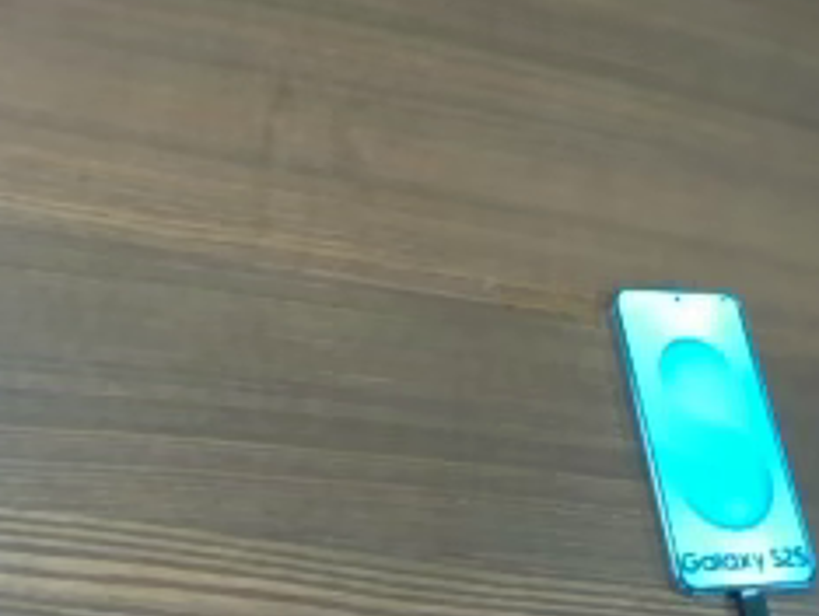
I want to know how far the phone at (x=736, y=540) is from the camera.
0.486 metres

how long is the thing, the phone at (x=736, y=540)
0.142 metres

